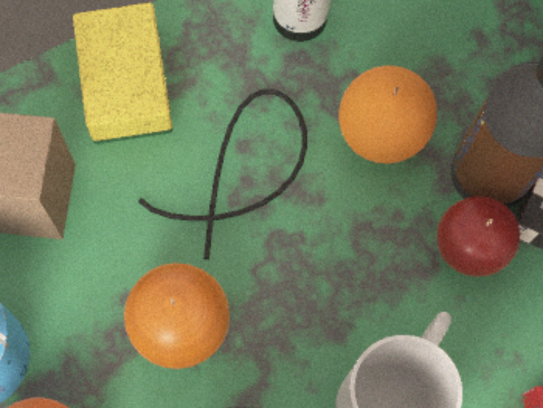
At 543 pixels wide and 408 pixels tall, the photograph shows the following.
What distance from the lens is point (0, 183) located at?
660mm

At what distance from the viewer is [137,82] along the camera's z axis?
75.3cm

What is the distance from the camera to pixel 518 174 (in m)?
0.691

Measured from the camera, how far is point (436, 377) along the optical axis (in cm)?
66.1

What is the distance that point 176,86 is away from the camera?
796 millimetres

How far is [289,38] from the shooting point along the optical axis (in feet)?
2.666

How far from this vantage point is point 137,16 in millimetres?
775

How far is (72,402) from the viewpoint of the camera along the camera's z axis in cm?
69.6

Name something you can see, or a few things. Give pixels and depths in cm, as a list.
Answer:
- mug (401, 393): 70.4 cm
- box (24, 174): 66.3 cm
- sponge (121, 73): 75.6 cm
